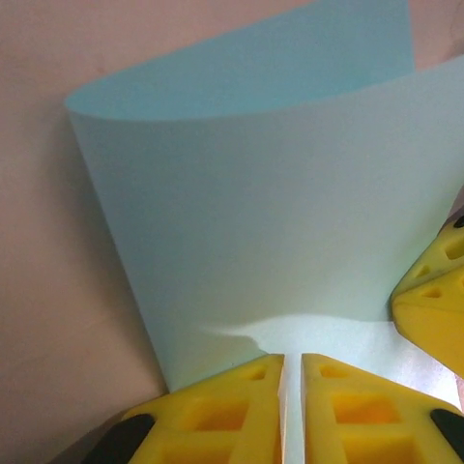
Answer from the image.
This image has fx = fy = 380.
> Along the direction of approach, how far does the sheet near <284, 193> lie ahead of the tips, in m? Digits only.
0.010
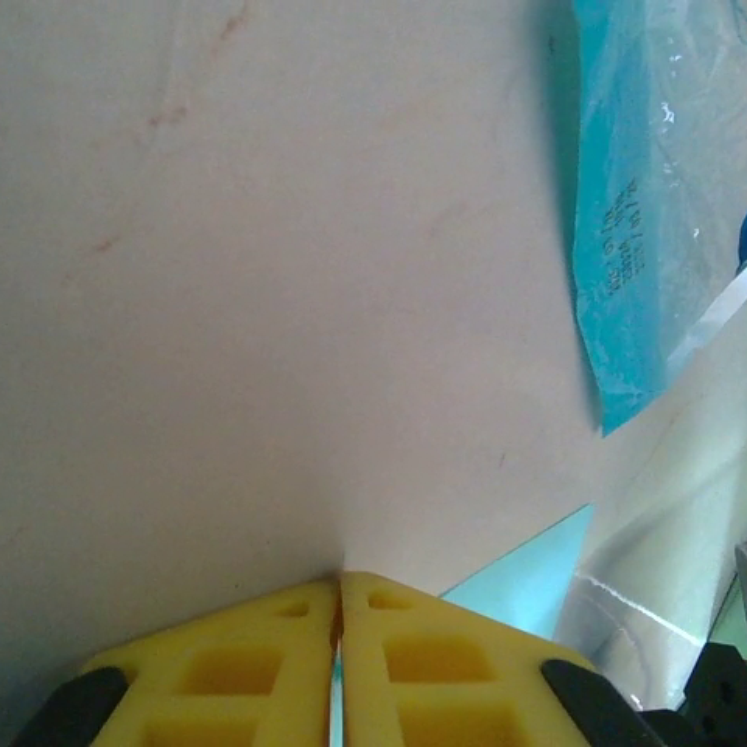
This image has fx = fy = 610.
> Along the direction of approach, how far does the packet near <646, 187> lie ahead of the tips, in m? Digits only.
0.036
